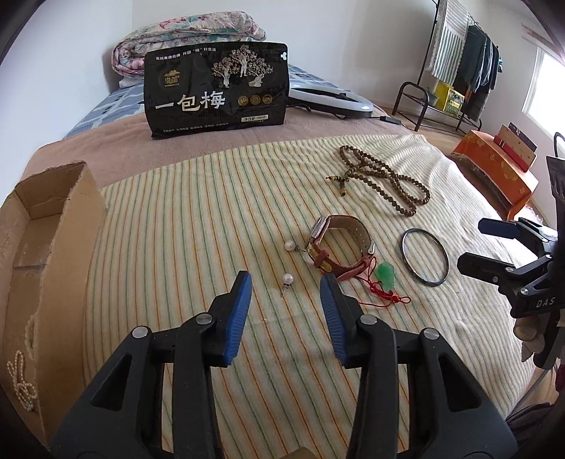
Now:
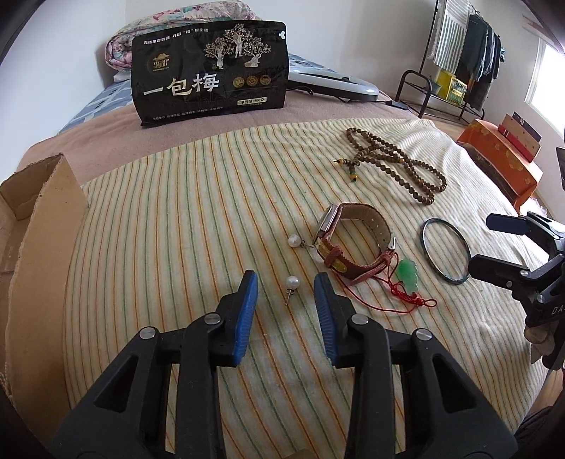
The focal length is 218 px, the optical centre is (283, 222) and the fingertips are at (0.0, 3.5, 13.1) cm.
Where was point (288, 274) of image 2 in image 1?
[284, 272]
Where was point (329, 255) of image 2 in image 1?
[318, 257]
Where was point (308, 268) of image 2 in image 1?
[300, 268]
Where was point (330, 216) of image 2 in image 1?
[320, 226]
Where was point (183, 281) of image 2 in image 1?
[197, 278]
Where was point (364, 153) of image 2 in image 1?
[354, 170]
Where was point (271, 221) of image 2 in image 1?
[271, 229]
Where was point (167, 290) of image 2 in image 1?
[184, 285]
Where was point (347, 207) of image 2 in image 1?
[334, 218]
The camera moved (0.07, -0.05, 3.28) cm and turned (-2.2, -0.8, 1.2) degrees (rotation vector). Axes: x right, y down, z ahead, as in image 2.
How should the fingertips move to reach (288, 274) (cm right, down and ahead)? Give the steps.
In image 1: (284, 272)
Lens distortion: small
Corrected for the turn = (284, 272) rotated by (2.2, 0.8, -1.2) degrees = (288, 263)
Shift in y = 263 - 274 = -11 px
Pixels from centre = 263 - 222 = 41 px
Depth = (focal length * move down - pixels from centre * move ahead) / shift = (218 * (-0.05) - 41 * 3.28) / (-11) = (-10.9 - 134.48) / (-11) = -145.38 / (-11) = 13.2 cm
Right of the camera = (x - centre x) * depth / focal length = (288 - 283) * 13.2 / 218 = 0.3 cm
Down from the camera = (y - centre y) * depth / focal length = (274 - 222) * 13.2 / 218 = 3.1 cm
Offset = (right, down, depth) - fingertips = (0.3, 3.1, 13.2) - (0.0, 3.5, 13.1) = (0.3, -0.4, 0.1) cm
Between the fingers? yes
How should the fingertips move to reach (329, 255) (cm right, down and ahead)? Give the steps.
In image 1: (318, 257)
Lens distortion: small
Corrected for the turn = (318, 257) rotated by (2.2, 0.8, -1.2) degrees = (322, 248)
Shift in x = 322 - 329 = -7 px, too small to triangulate
Depth ~ 13.2 cm
Right of the camera = (x - centre x) * depth / focal length = (329 - 283) * 13.2 / 218 = 2.8 cm
Down from the camera = (y - centre y) * depth / focal length = (255 - 222) * 13.2 / 218 = 2.0 cm
Offset = (right, down, depth) - fingertips = (2.8, 2.0, 13.2) - (0.0, 3.5, 13.1) = (2.8, -1.5, 0.1) cm
Between the fingers? maybe
